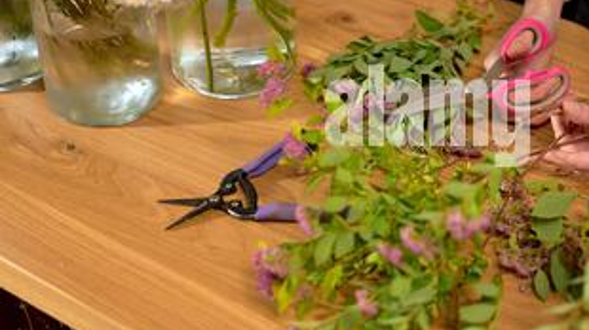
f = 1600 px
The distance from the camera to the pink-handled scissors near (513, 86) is 1.68 m.
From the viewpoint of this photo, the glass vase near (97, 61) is 1.61 m away.
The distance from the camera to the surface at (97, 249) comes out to 1.51 m.
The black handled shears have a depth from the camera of 1.59 m.
